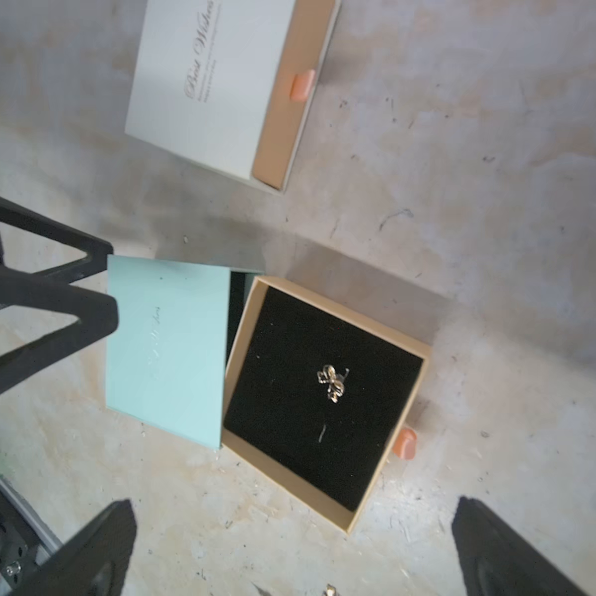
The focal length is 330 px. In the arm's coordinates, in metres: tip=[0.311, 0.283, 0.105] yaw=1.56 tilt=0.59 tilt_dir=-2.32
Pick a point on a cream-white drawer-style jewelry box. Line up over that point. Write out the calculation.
Cream-white drawer-style jewelry box: pixel (207, 82)
Going straight down, the gripper lands at: (363, 422)
Gap right in the image ≈ -0.080 m
Gap up in the image ≈ 0.154 m
Image right, in the arm's axes = (cos(yaw), sin(yaw)) = (cos(1.56), sin(1.56)) = (0.011, 1.000)
Image up, in the arm's axes = (-sin(yaw), cos(yaw)) = (-1.000, 0.011)
Move = gap right × image right + gap up × image up = -0.080 × (0.011, 1.000) + 0.154 × (-1.000, 0.011) = (-0.155, -0.078) m
New position = tip + move = (0.311, 0.283) + (-0.155, -0.078) = (0.156, 0.205) m
Length of the move = √((-0.155)² + (-0.078)²) = 0.174 m
Lined up before the move (within 0.02 m)? 0.174 ≥ 0.02, so no
